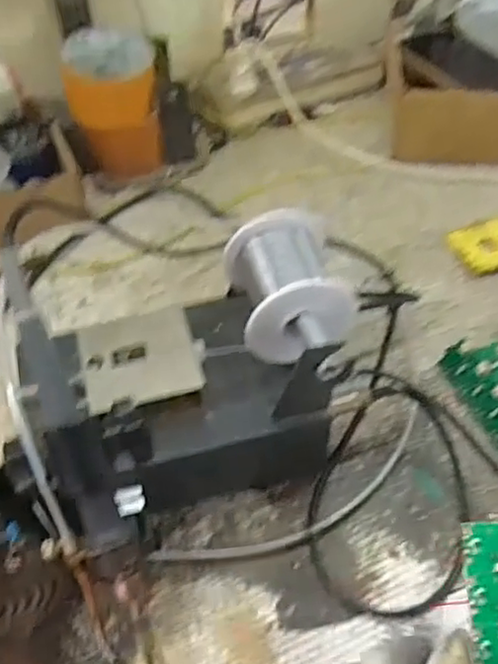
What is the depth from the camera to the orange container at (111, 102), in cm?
61.4
